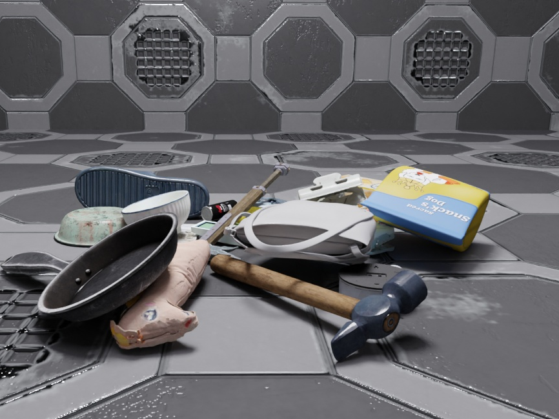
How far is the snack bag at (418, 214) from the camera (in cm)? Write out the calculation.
Endpoints: (373, 189), (479, 228)
True size ≈ 17.8 cm
Size in pixels = √((479 - 373)² + (228 - 189)²) = 113 px
Focal length ≈ 590 px
Distance from the camera = focal length × true size / size in pixels = 590 × 17.8 / 113 = 92.9 cm
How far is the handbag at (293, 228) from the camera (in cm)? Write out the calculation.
Endpoints: (227, 227), (373, 240)
True size ≈ 20.0 cm
Size in pixels = √((373 - 227)² + (240 - 227)²) = 147 px
Distance from the camera = focal length × true size / size in pixels = 590 × 20.0 / 147 = 80.3 cm
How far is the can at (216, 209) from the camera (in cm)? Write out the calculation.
Endpoints: (200, 211), (237, 202)
True size ≈ 7.3 cm
Size in pixels = √((237 - 200)² + (211 - 202)²) = 38 px
Distance from the camera = focal length × true size / size in pixels = 590 × 7.3 / 38 = 113.3 cm
